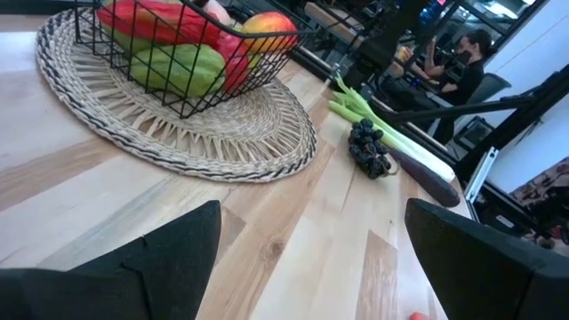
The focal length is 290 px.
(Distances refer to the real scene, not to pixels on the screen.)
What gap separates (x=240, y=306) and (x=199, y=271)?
0.146 meters

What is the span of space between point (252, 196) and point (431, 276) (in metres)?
0.229

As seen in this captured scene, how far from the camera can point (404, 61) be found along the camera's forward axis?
1.970 metres

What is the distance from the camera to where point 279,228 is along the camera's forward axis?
0.293 meters

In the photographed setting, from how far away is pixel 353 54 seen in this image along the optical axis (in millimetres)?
700

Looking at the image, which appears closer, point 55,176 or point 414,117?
point 55,176

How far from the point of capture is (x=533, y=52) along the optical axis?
3.407m

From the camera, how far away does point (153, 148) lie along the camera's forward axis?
0.893 feet

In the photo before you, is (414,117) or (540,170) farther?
(540,170)

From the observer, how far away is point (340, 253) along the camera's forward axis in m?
0.311

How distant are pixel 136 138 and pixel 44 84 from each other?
9.8 centimetres

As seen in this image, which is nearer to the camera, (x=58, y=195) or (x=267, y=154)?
(x=58, y=195)

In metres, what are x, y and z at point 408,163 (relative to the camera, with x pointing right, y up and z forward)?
(0.242, 0.000, 0.574)

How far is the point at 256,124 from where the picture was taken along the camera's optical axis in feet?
1.317

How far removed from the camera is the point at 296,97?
1.817ft

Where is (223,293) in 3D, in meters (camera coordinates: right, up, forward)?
(-0.047, -0.097, 0.213)

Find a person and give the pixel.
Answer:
(462, 53)

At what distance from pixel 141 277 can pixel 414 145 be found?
0.649 metres
